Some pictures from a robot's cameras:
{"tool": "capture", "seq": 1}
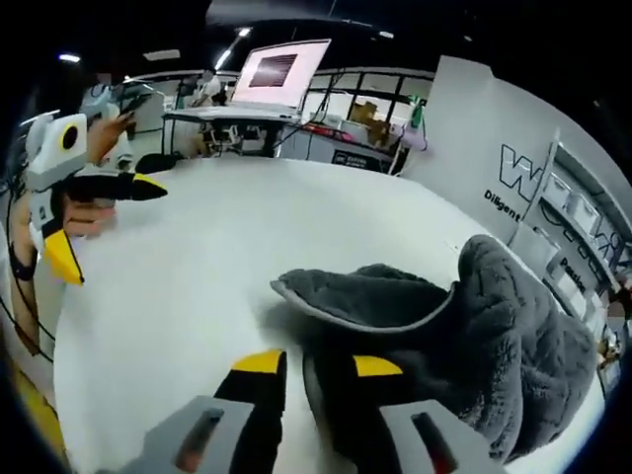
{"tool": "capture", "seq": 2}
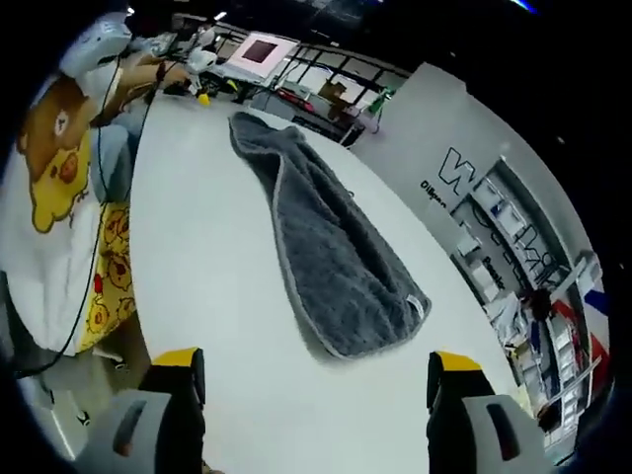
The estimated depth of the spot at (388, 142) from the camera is 260.7 centimeters.
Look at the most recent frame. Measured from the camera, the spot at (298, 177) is 34.5 centimeters away.
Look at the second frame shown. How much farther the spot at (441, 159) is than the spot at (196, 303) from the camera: 211.0 centimeters.
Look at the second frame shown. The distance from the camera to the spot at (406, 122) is 236.8 centimeters.
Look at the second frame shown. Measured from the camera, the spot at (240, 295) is 18.0 centimeters away.
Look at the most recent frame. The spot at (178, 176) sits 22.4 centimeters from the camera.
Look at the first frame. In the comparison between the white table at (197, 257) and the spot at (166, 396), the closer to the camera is the spot at (166, 396).
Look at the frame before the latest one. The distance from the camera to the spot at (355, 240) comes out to 28.0 centimeters.
